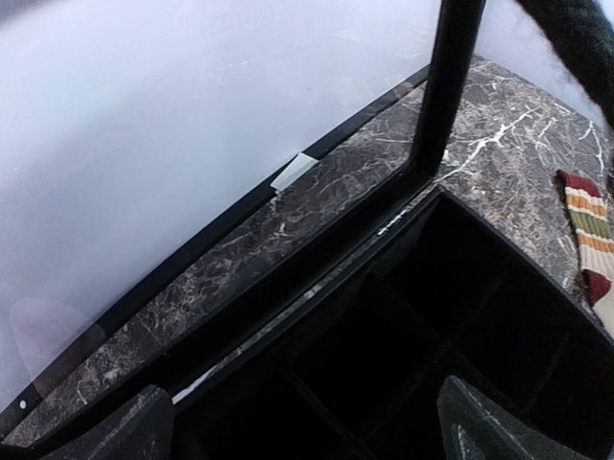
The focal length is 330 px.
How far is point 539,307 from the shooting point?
0.643ft

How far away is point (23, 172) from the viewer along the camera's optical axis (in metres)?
0.15

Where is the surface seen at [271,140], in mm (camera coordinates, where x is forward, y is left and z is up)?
(325, 28, 92)

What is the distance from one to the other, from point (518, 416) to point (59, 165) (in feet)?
1.10

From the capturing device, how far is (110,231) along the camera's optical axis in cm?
22.9

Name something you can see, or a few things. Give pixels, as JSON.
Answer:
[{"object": "tan striped sock", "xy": [587, 240]}]

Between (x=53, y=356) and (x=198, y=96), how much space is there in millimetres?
266

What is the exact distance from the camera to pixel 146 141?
0.21 metres

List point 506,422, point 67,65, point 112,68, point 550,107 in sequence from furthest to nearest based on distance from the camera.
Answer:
point 550,107
point 112,68
point 67,65
point 506,422

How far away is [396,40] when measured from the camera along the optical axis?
0.39m

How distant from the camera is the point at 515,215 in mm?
315

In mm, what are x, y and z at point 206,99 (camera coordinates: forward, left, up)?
(231, 71, 101)

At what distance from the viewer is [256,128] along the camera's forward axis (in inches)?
11.69

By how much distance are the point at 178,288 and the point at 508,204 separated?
14.12 inches

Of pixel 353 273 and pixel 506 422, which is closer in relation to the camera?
pixel 506 422

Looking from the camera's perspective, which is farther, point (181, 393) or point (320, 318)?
point (320, 318)

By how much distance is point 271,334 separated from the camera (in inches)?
6.93

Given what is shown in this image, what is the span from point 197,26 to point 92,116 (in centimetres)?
9.0
